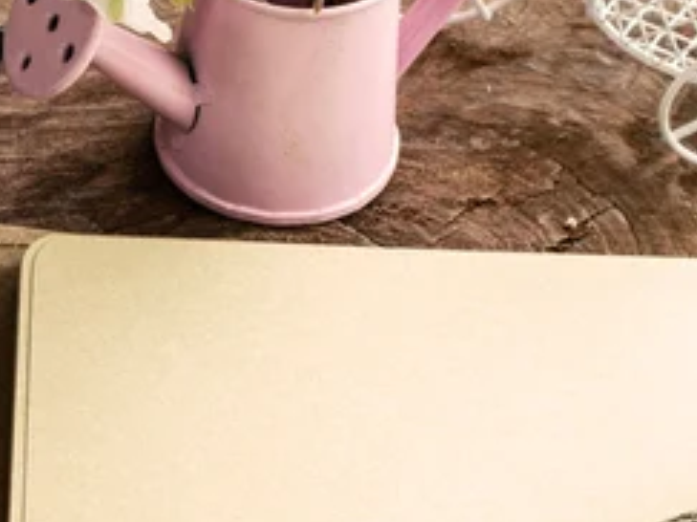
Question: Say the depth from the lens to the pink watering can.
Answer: Somewhere near 45.3 cm.

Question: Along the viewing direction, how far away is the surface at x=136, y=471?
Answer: About 43.2 cm.

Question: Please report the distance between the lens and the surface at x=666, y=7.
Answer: The camera is 51.2 cm from the surface at x=666, y=7.

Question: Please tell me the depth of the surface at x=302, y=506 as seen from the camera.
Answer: 42.8 cm or so.

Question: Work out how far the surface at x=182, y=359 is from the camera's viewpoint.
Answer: I'd say 44.6 cm.

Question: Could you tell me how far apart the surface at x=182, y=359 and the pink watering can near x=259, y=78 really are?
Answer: Around 5.0 cm, point to point.

